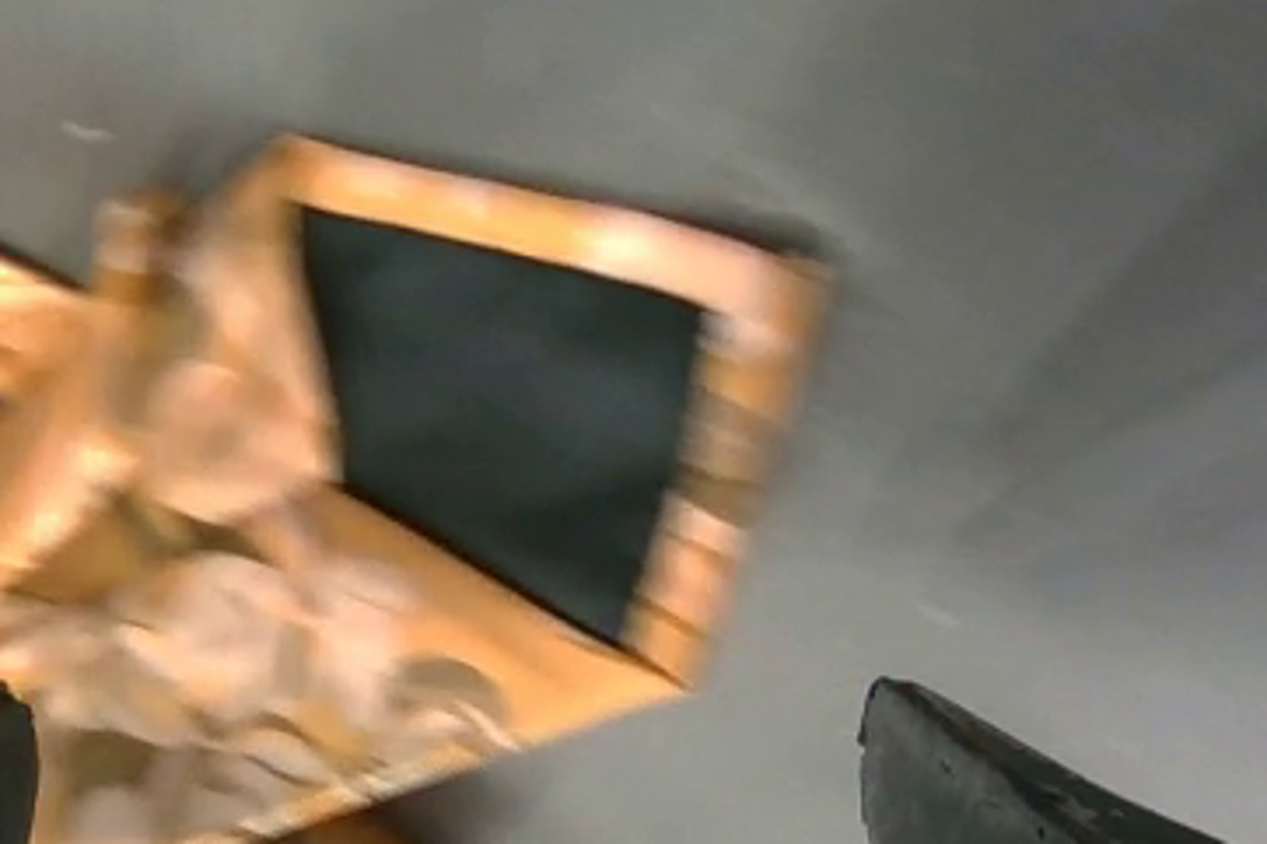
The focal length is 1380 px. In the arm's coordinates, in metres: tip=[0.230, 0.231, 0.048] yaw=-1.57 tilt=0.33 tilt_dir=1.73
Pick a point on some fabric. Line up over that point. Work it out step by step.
Fabric: at (348, 506)
Spot straight below the gripper: (533, 495)
Offset right in the image ~ -0.022 m
Offset up in the image ~ -0.005 m
Image right, in the arm's axes = (cos(yaw), sin(yaw)) = (cos(-1.57), sin(-1.57)) = (0.001, -1.000)
Image up, in the arm's axes = (-sin(yaw), cos(yaw)) = (1.000, 0.001)
Move = offset right * image right + offset up * image up = -0.022 * (0.001, -1.000) + (-0.005) * (1.000, 0.001) = (-0.005, 0.022) m
New position = tip + move = (0.230, 0.231) + (-0.005, 0.022) = (0.225, 0.253) m
Length of the move = sqrt((-0.005)**2 + 0.022**2) = 0.023 m
Already lined up (within 0.02 m)? 0.023 >= 0.02, so no
